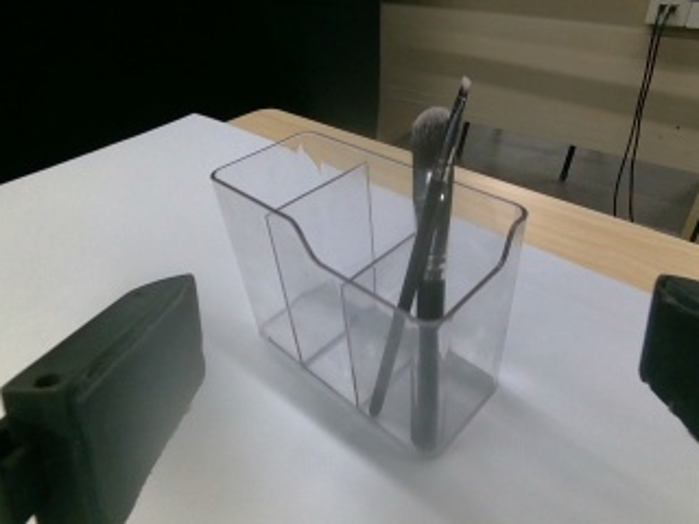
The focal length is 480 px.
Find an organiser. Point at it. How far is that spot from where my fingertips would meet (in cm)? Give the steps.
Where the fingertips would meet: pixel (416, 288), depth ≈ 11.2 cm
Organiser: pixel (313, 195), depth ≈ 20.4 cm
Forward = object depth - fingertip depth = 20.4 - 11.2 = 9.2 cm
Right of the fingertips ≈ -3.7 cm
Down from the fingertips ≈ -3.4 cm
Straight-line distance = √(forward² + right² + down²) = √(9.2² + (-3.7)² + (-3.4)²) = 10.5 cm
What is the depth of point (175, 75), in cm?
84.6
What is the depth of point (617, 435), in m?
0.208
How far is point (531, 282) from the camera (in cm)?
29.0
